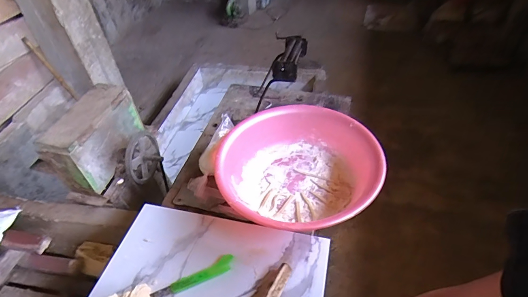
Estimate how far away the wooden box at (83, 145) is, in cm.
114.9
